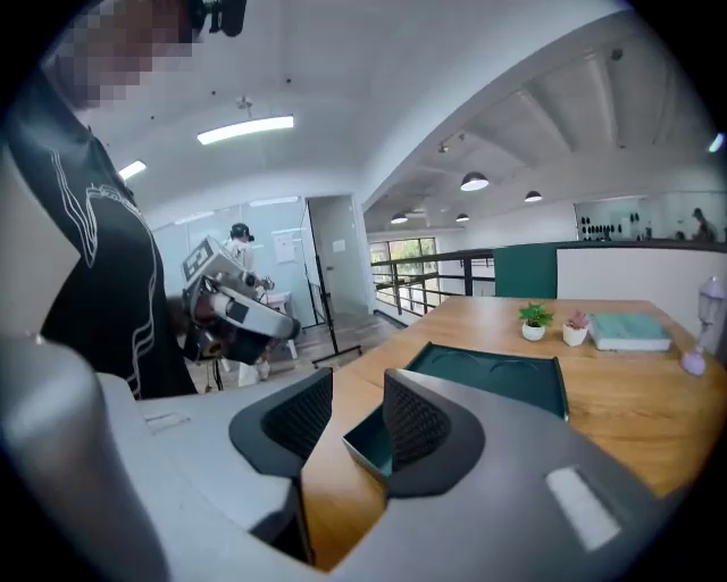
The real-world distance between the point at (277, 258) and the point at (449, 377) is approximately 2975 mm.
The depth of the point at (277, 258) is 2703 mm.
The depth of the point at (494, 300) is 668 mm.
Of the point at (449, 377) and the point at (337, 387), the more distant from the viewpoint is the point at (337, 387).
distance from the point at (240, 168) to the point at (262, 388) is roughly 3636 mm
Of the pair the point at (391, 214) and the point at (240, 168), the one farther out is the point at (391, 214).
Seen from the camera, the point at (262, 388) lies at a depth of 63 mm.
